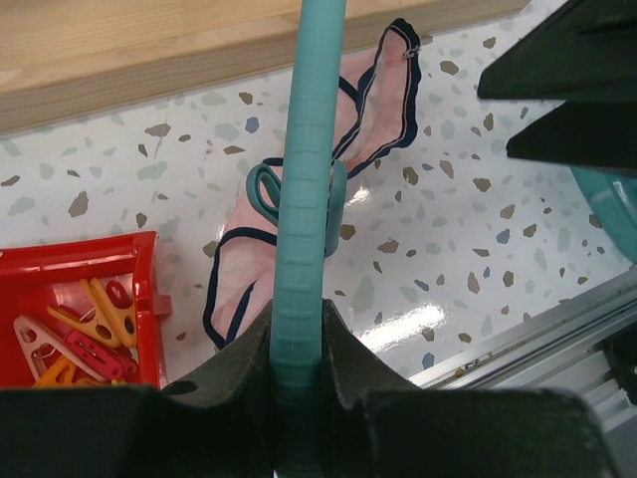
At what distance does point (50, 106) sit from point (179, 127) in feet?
0.311

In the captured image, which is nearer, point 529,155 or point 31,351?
point 529,155

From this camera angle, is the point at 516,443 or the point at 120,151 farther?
the point at 120,151

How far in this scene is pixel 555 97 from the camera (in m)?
0.137

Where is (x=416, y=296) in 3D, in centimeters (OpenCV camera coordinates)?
(8.5, 5.0, 35.9)

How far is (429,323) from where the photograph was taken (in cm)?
35.8

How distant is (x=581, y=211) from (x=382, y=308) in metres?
0.248

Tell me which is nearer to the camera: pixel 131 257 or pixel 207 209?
pixel 131 257

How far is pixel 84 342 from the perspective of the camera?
28.2 centimetres

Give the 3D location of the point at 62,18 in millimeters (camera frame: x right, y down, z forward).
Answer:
(-222, -189, 325)

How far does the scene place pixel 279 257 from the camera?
0.087 m

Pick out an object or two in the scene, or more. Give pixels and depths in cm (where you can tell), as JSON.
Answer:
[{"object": "teal clip", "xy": [261, 190]}, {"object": "pink underwear", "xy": [373, 130]}, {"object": "red tray", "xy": [101, 261], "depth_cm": 26.9}]

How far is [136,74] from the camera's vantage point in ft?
0.980

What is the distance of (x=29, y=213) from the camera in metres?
0.304

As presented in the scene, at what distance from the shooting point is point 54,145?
315 millimetres

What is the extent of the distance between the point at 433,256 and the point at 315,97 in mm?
305

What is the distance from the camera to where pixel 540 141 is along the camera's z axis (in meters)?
0.219

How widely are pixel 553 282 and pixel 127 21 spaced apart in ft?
1.546
